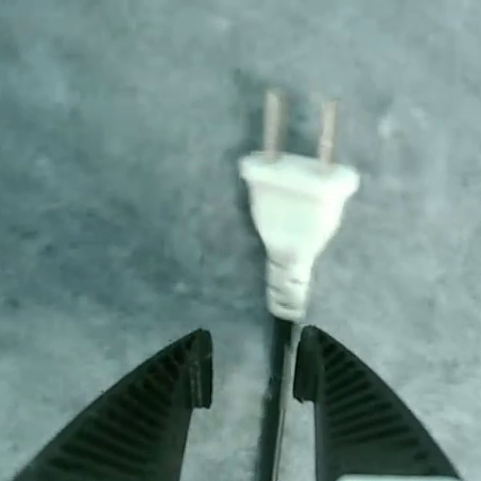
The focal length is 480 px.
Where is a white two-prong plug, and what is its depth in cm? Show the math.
Location: (295, 208)
Edge pixels: (246, 186), (341, 222)
Size in the image = √((341 − 246)² + (222 − 186)²) = 102 px
Real size ≈ 2.6 cm
Depth = focal length × real size ÷ size in the image = 480 × 2.6 ÷ 102 = 12.2 cm
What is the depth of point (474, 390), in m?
0.134
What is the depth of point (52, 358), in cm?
13.5
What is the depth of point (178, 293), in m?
0.129
